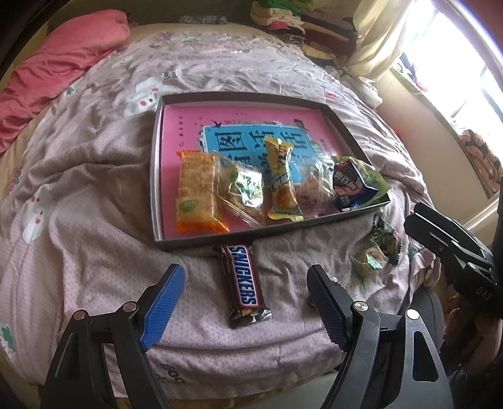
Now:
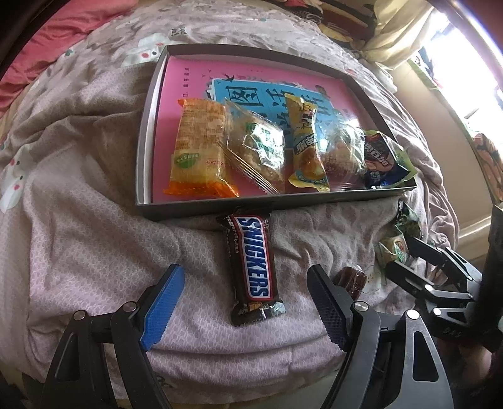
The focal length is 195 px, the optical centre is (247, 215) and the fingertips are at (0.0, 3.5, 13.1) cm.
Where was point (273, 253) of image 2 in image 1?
[258, 272]
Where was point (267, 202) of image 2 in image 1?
[249, 234]
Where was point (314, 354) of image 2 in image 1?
[298, 350]
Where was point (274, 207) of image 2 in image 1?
[256, 236]
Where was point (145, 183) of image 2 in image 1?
[158, 224]
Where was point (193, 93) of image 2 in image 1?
[187, 142]
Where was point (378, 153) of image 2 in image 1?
[347, 179]
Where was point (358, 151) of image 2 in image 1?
[327, 182]
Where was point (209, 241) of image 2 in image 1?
[208, 265]
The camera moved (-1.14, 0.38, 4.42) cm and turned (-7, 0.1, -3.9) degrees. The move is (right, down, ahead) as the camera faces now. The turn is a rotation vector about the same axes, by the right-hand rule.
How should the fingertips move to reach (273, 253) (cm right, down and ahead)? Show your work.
Same point in image 1: (258, 272)
Lens distortion: small
Corrected for the turn = (258, 272) rotated by (7, -0.1, 3.9) degrees = (254, 248)
Disparity in x = 254 − 273 = -19 px
Pixels from centre = 254 − 247 = 7 px
Depth = (focal length × move right − pixels from centre × move ahead) / disparity = (195 × (-1.14) − 7 × 4.42) / (-19) = (-222.3 − 30.94) / (-19) = -253.24 / (-19) = 13.3 cm
Right of the camera = (x − centre x) × depth / focal length = (273 − 247) × 13.3 / 195 = 1.8 cm
Down from the camera = (y − centre y) × depth / focal length = (253 − 215) × 13.3 / 195 = 2.6 cm
From the fingertips = (right, down, depth) − fingertips = (1.8, 2.6, 13.3) − (0.0, 3.5, 13.1) = (1.8, -0.9, 0.2) cm
Between the fingers? yes
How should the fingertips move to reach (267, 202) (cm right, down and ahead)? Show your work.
Same point in image 1: (249, 234)
Lens distortion: small
Corrected for the turn = (249, 234) rotated by (7, -0.1, 3.9) degrees = (248, 210)
Disparity in x = 248 − 267 = -19 px
Pixels from centre = 248 − 247 = 1 px
Depth = (focal length × move right − pixels from centre × move ahead) / disparity = (195 × (-1.14) − 1 × 4.42) / (-19) = (-222.3 − 4.42) / (-19) = -226.72 / (-19) = 11.9 cm
Right of the camera = (x − centre x) × depth / focal length = (267 − 247) × 11.9 / 195 = 1.2 cm
Down from the camera = (y − centre y) × depth / focal length = (202 − 215) × 11.9 / 195 = -0.8 cm
From the fingertips = (right, down, depth) − fingertips = (1.2, -0.8, 11.9) − (0.0, 3.5, 13.1) = (1.2, -4.3, -1.2) cm
Between the fingers? no
